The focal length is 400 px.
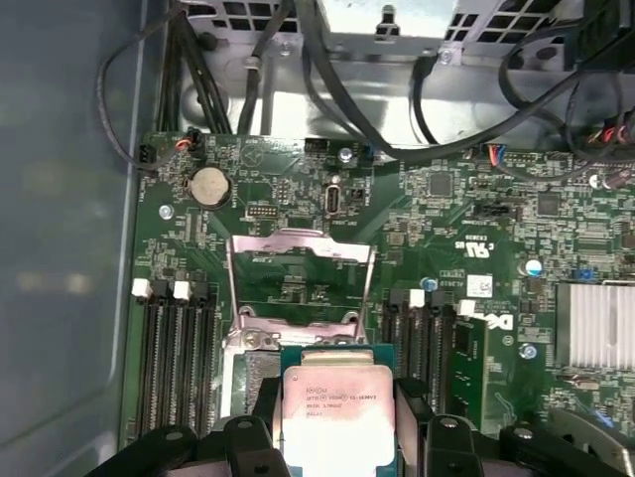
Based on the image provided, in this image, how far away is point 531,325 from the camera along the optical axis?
205 mm

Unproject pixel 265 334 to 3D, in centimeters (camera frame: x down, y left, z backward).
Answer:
(4.7, 2.5, -20.2)

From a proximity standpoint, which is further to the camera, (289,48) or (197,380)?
(289,48)

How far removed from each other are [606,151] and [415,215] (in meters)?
0.10

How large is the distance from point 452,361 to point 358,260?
68mm

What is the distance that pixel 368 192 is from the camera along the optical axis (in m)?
0.21

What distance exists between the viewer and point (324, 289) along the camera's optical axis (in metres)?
0.21

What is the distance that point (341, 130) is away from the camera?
0.23 metres

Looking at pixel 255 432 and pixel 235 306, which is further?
pixel 235 306

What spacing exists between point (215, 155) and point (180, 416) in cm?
13.8

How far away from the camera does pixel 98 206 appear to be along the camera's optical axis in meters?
0.18

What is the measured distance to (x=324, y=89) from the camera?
0.23 metres

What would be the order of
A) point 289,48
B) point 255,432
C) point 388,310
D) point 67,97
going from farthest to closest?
point 289,48 > point 388,310 > point 67,97 > point 255,432

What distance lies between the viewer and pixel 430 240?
0.21m

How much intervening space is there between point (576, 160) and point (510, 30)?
79 mm

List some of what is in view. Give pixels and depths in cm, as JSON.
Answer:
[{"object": "cover", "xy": [297, 241], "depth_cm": 20.8}, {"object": "chip", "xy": [341, 407], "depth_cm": 14.9}, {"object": "round coin battery", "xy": [207, 186], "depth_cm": 20.6}]

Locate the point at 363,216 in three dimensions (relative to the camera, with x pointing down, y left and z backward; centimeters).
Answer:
(-1.4, -2.6, -21.0)

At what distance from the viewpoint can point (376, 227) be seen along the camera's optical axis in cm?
21.0
